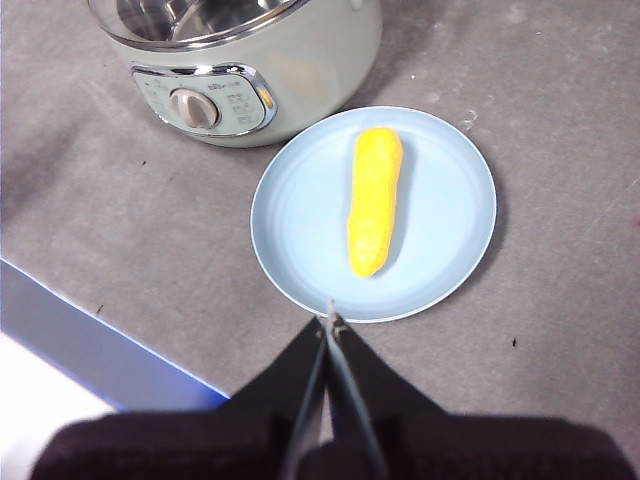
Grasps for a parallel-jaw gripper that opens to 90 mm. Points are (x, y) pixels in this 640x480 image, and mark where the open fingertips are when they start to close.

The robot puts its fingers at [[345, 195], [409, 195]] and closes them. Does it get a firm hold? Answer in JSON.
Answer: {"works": true}

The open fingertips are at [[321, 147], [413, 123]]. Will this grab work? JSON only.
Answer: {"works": false, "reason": "slips"}

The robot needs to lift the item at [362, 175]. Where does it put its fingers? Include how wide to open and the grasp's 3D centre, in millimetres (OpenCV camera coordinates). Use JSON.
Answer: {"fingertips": [[343, 209], [410, 208]], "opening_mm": 57, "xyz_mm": [41, -25, 381]}

